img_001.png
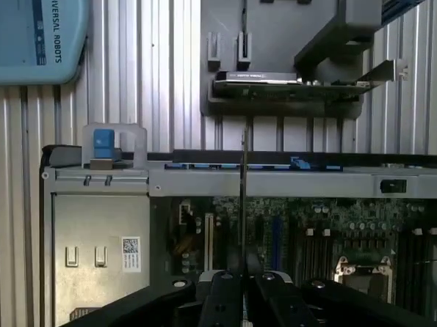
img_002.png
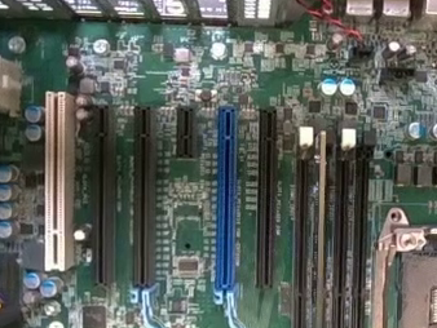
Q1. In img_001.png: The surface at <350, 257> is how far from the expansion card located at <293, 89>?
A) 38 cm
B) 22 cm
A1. B)

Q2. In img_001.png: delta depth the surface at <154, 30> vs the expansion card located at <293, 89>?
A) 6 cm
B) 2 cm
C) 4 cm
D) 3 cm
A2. A)

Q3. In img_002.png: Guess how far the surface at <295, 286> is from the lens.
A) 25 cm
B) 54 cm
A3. A)

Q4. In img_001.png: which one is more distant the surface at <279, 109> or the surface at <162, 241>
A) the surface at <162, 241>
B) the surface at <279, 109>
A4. B)

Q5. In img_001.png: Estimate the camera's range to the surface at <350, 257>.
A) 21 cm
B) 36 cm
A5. B)

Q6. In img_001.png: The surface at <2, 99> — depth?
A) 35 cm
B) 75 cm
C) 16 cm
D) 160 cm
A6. A)

